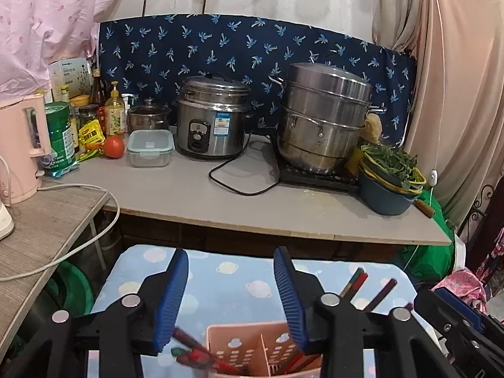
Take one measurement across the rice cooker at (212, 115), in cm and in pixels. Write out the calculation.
True size ~ 25.3 cm
Edge pixels: (178, 115), (253, 117)
Size in the image = sqrt((253 - 178)**2 + (117 - 115)**2) = 75 px
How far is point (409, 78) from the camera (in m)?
0.82
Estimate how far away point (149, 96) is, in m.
1.05
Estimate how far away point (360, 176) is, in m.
0.72
